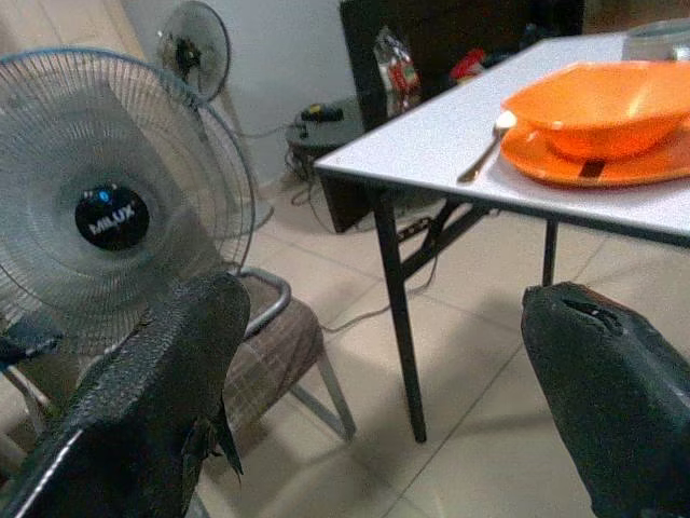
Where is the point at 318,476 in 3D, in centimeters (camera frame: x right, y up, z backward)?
(-6.3, -47.0, -95.0)

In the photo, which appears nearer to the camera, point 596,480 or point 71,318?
point 596,480

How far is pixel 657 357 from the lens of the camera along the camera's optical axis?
0.211ft

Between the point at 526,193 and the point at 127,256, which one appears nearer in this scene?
the point at 526,193

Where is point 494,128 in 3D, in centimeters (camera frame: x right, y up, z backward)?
(19.2, 17.0, -57.7)

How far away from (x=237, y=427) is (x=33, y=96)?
59.6 centimetres

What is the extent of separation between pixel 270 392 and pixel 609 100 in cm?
67.8

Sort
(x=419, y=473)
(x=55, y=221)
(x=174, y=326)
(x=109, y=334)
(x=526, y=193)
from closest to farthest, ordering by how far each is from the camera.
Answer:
(x=174, y=326) < (x=526, y=193) < (x=55, y=221) < (x=109, y=334) < (x=419, y=473)

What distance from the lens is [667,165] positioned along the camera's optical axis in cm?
40.2

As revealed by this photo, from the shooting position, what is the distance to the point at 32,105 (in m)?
0.579

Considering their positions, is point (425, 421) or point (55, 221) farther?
point (425, 421)

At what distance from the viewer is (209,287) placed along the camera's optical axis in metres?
0.084

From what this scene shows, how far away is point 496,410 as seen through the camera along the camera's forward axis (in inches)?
37.86

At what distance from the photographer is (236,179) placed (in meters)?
0.770

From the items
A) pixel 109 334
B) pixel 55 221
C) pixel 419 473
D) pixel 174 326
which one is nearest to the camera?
pixel 174 326

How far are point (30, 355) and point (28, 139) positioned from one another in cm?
69.0

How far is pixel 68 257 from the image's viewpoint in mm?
625

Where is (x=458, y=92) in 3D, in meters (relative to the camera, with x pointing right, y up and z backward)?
(0.197, 0.296, -0.784)

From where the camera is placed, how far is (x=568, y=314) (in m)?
0.081

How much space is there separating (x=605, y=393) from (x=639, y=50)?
1.897ft

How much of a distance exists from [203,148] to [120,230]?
0.620ft

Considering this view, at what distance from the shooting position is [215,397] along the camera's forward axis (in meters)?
0.082

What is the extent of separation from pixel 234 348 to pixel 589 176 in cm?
41.7
